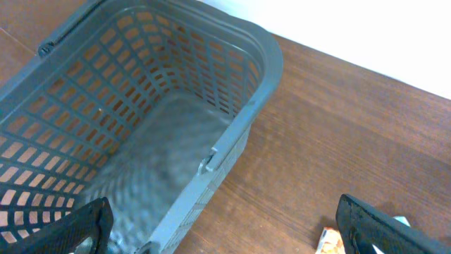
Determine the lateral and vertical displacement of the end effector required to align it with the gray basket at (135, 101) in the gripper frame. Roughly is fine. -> It's 19 cm to the left and 9 cm down.
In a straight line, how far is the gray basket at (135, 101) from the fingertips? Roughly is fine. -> Around 44 cm, I'd say.
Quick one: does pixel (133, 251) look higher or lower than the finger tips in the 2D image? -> In the 2D image, pixel (133, 251) appears lower than the finger tips.
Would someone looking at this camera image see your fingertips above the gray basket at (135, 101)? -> No.
